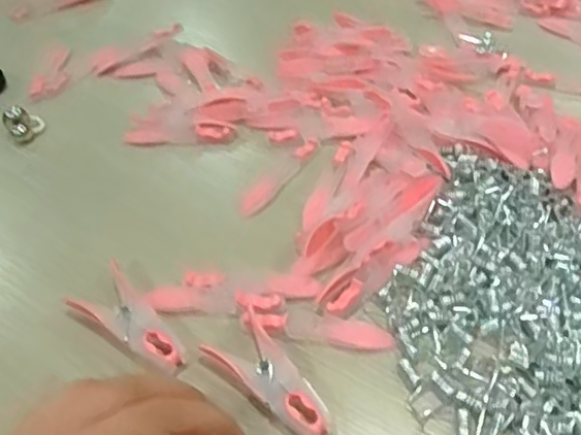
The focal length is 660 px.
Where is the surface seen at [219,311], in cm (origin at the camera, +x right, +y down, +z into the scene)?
(-3.8, 5.1, 35.9)

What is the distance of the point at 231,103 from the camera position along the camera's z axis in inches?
19.00

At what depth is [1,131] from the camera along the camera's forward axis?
0.497 m

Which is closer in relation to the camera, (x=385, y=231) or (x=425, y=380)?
(x=425, y=380)

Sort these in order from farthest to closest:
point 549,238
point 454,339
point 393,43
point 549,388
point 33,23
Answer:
point 33,23 > point 393,43 > point 549,238 > point 454,339 > point 549,388

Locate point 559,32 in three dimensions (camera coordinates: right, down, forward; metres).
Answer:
(0.216, -0.149, 0.513)

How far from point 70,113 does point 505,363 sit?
36.9 centimetres

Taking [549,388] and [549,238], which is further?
[549,238]

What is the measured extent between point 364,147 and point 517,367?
6.96 inches

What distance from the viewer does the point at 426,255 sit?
362 mm

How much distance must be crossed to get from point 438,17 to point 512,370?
1.133ft

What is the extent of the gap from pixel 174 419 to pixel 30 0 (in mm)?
523

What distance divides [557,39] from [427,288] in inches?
10.92

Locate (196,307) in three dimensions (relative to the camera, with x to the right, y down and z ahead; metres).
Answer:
(-0.051, 0.049, 0.360)

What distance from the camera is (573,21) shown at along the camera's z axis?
1.717ft

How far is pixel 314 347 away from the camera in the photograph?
33.0 centimetres

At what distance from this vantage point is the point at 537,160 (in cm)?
38.2

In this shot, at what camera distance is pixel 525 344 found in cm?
30.8

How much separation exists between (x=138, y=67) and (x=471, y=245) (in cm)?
31.3

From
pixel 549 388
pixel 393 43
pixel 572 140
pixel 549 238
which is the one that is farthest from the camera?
pixel 393 43

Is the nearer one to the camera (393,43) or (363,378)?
(363,378)

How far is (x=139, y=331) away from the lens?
34.3 centimetres

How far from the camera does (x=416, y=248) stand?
14.38 inches
